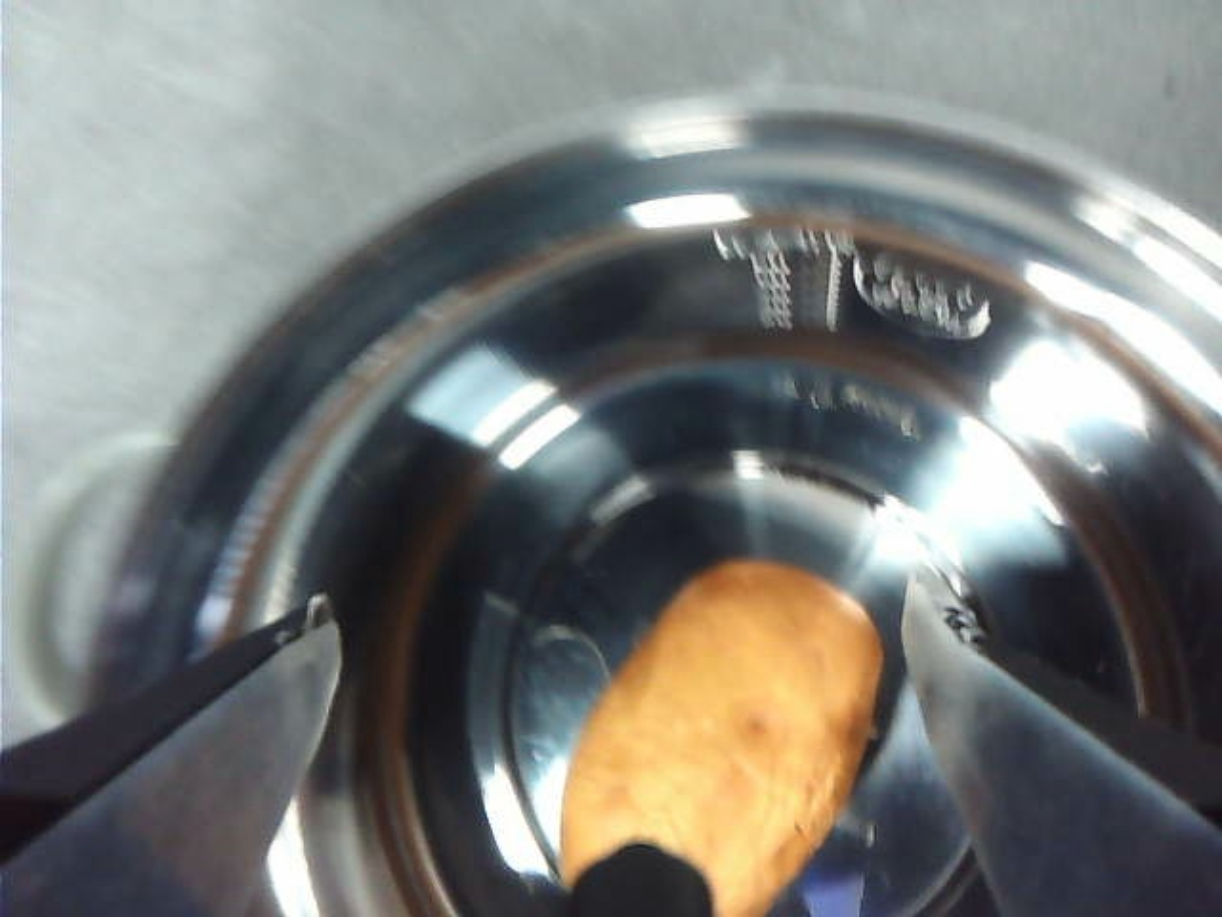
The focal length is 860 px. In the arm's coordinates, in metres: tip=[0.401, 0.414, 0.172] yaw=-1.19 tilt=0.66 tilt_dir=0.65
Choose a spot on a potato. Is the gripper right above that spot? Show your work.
Potato: at (736, 717)
Where the gripper would land: (671, 638)
Offset right in the picture ≈ 0.013 m
Offset up in the picture ≈ -0.015 m
Picture right, in the arm's axes = (cos(yaw), sin(yaw)) = (cos(-1.19), sin(-1.19)) = (0.372, -0.928)
Picture up, in the arm's axes = (-sin(yaw), cos(yaw)) = (0.928, 0.372)
Move = offset right × picture right + offset up × picture up = 0.013 × (0.372, -0.928) + (-0.015) × (0.928, 0.372) = (-0.009, -0.018) m
Goal = tip + move = (0.401, 0.414) + (-0.009, -0.018) = (0.392, 0.396) m
Distance to move = √((-0.009)² + (-0.018)²) = 0.02012 m
Lined up (within 0.02 m)? 0.02012 ≥ 0.02, so no
